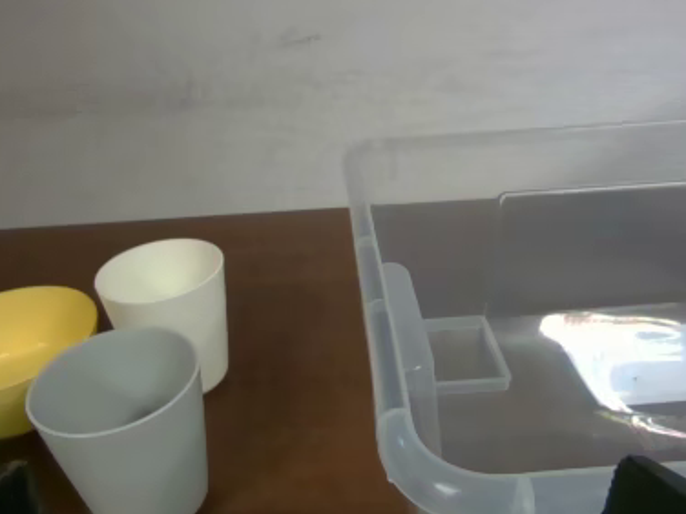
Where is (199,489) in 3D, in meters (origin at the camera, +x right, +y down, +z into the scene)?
(-0.072, 0.117, 0.291)

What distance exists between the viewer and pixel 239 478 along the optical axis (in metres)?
0.314

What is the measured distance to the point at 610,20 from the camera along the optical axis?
0.554 metres

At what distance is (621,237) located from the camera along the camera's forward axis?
40.0 centimetres

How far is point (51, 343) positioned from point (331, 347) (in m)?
0.201

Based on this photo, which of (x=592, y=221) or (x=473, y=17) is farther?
(x=473, y=17)

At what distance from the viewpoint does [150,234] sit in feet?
2.006

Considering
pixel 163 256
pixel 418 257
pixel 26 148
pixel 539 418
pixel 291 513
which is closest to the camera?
pixel 291 513

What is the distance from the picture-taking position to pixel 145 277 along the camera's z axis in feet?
1.218

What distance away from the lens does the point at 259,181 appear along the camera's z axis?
624 millimetres

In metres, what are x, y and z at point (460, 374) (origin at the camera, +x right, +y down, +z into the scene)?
(0.074, 0.075, 0.374)

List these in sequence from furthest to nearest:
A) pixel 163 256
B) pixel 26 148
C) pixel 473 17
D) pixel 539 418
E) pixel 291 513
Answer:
pixel 26 148 > pixel 473 17 > pixel 163 256 > pixel 539 418 > pixel 291 513

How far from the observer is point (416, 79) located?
57.5 centimetres

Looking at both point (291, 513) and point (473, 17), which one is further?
point (473, 17)

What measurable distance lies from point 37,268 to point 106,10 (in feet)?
0.825

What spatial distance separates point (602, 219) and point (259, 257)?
290 mm

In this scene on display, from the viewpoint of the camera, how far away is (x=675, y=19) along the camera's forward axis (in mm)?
553

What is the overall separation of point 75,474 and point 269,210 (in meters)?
0.416

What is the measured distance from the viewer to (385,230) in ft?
1.297

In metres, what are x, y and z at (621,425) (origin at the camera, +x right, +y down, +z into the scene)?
(0.154, 0.094, 0.326)

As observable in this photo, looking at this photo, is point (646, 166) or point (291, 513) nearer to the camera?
point (291, 513)

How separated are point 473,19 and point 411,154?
9.81 inches

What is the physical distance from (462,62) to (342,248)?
0.691 ft
